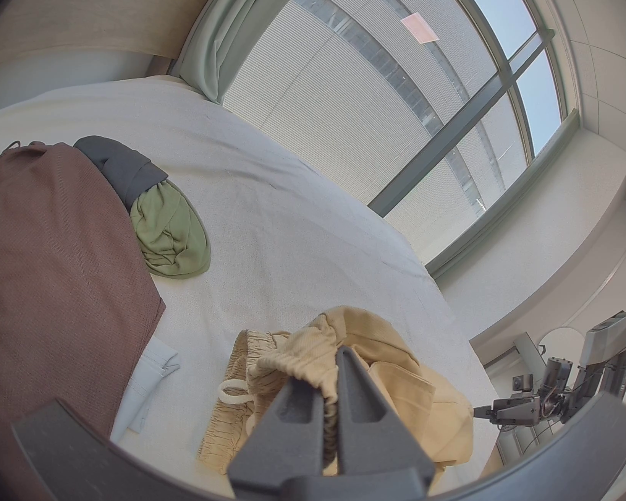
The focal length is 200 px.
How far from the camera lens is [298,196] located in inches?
24.59

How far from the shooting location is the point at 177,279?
0.212 metres

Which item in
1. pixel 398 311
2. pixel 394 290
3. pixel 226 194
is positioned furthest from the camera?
pixel 394 290

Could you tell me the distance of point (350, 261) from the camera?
0.546 meters

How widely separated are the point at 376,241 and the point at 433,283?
634 mm

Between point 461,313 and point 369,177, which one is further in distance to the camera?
point 461,313

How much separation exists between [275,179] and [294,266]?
13.95 inches

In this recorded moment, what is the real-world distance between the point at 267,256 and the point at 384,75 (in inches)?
50.69

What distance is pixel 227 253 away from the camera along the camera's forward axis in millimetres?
290

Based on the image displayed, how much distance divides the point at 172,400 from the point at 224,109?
1083 mm

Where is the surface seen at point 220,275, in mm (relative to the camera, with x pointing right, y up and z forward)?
(-126, -34, 258)

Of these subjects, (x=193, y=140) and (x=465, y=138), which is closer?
(x=193, y=140)

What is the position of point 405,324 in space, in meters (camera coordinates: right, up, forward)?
(0.253, -0.208, 0.498)

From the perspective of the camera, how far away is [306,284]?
0.361m

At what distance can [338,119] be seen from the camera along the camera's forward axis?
1057 millimetres

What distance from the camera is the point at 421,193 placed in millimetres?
1374

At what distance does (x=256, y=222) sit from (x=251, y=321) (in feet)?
0.685

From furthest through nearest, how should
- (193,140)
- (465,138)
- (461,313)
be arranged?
(461,313)
(465,138)
(193,140)

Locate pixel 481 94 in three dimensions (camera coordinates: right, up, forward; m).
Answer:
(1.237, 1.156, 0.898)

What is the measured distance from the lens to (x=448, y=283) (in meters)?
1.745

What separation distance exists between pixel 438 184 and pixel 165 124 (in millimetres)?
1681

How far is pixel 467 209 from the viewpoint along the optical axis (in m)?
1.530

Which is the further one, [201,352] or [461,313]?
[461,313]
